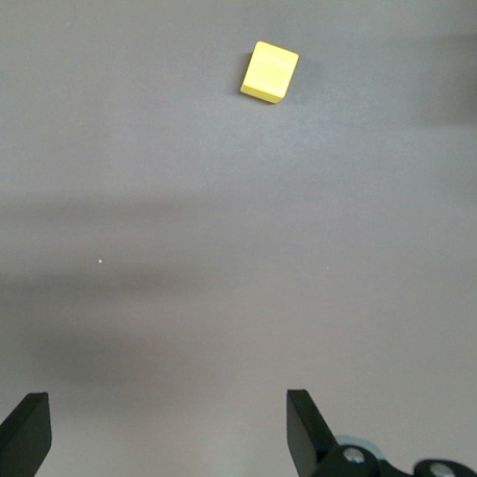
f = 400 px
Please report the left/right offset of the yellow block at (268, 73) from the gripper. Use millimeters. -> That's 94mm right.
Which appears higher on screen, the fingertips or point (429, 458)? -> In the picture, the fingertips appear higher than point (429, 458).
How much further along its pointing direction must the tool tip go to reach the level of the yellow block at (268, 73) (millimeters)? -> About 307mm, forward only.
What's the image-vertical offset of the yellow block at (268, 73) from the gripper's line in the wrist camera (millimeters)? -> I'd say 223mm up.
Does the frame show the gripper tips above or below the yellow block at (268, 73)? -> In the frame, the gripper tips are below the yellow block at (268, 73).
